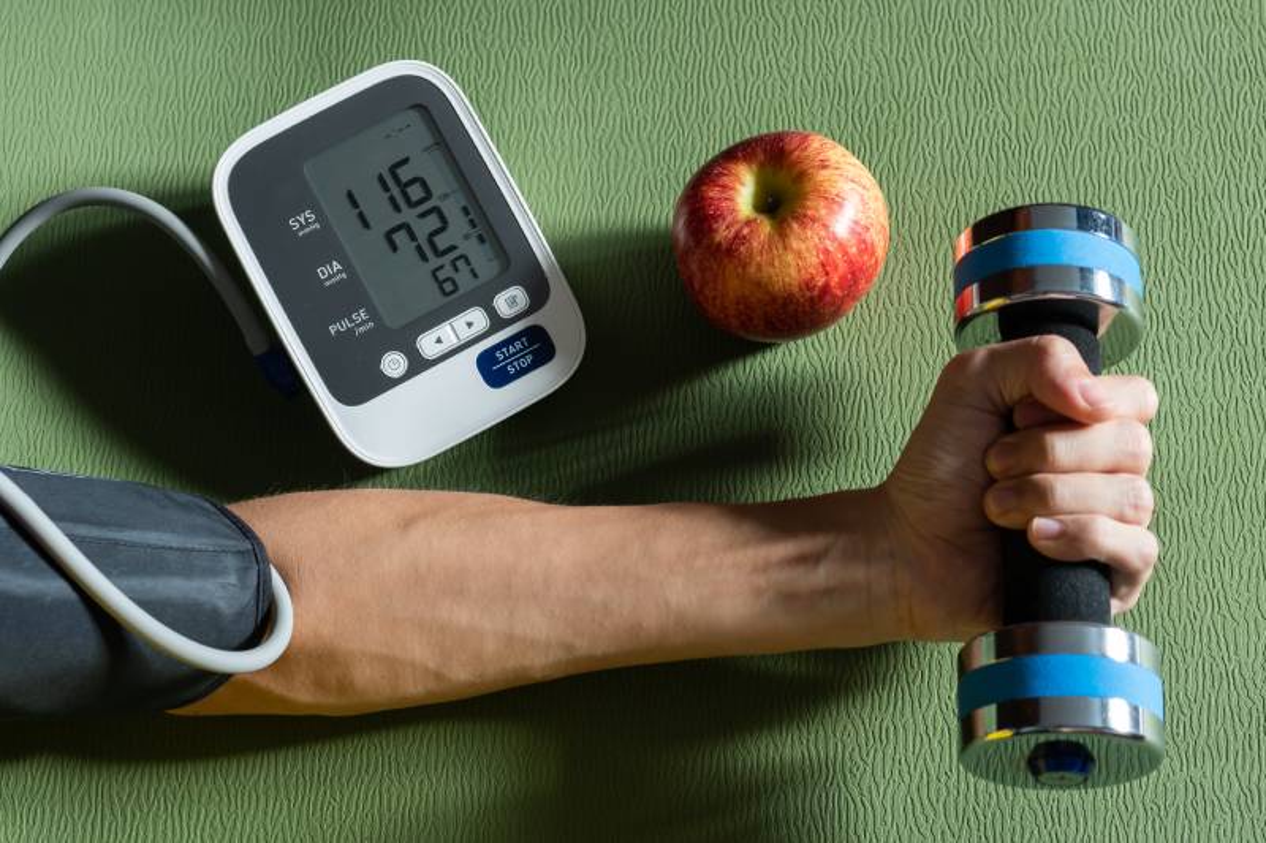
Q1. Work out how far the blood pressure monitor is from the camera's viewpoint. (Unit: millimetres) Answer in a sentence.
A1. The blood pressure monitor lies at roughly 713 mm from the camera.

Q2. Work out how far the black foam grip is from the camera's viewpoint. (Unit: millimetres) Answer in a sentence.
A2. The black foam grip lies at roughly 612 mm from the camera.

Q3. Work out how far the blue rubber ring at pixel <1061, 682> is from the camera's viewpoint. (Unit: millimetres) Answer in a sentence.
A3. The blue rubber ring at pixel <1061, 682> lies at roughly 584 mm from the camera.

Q4. Work out how far the dumbbell is from the camera's viewpoint. (Unit: millimetres) Answer in a sentence.
A4. The dumbbell lies at roughly 597 mm from the camera.

